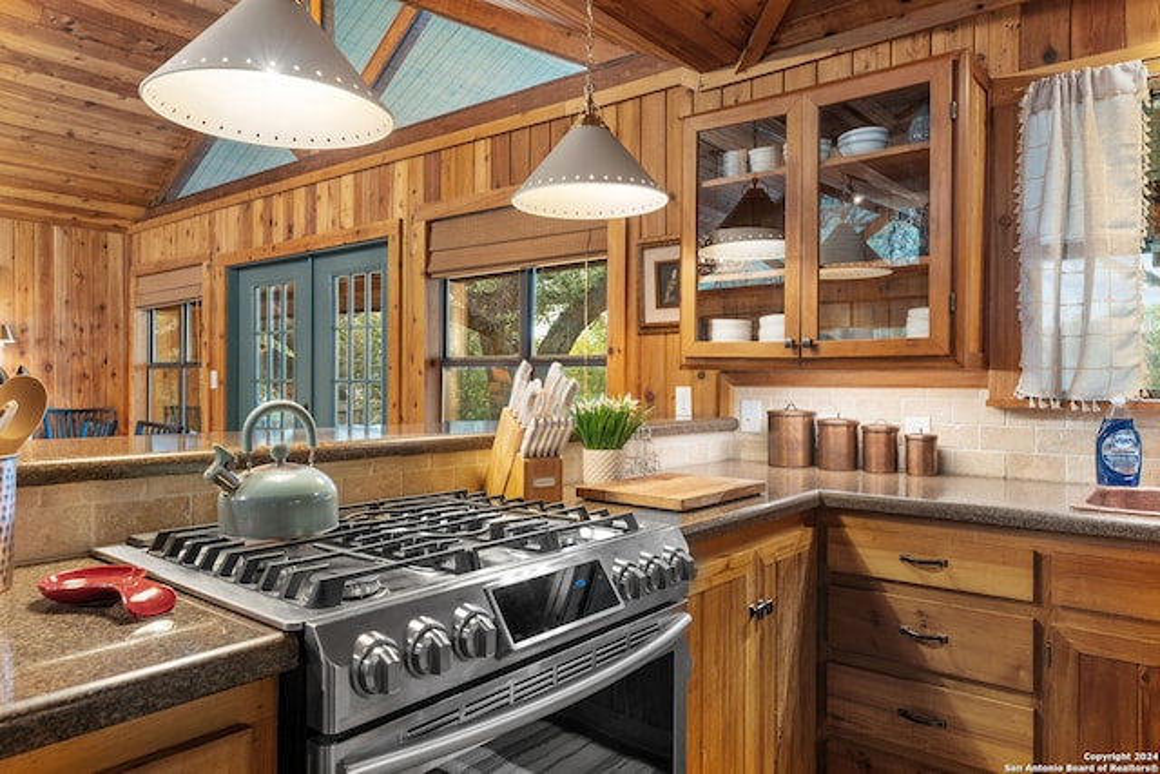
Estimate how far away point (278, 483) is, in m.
1.250
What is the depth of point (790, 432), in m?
2.762
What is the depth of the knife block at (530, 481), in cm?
190.2
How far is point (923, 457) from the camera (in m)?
2.516
